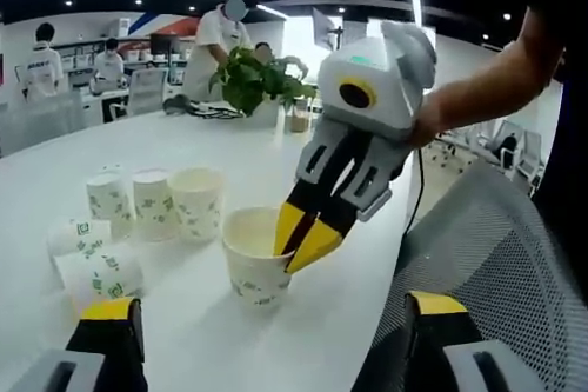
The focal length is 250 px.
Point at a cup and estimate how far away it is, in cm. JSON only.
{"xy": [193, 204], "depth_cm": 27.6}
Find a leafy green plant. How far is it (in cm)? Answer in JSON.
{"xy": [248, 80], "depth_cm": 78.3}
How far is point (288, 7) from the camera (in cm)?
502.1
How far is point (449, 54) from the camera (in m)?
3.896
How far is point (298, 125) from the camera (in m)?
0.906
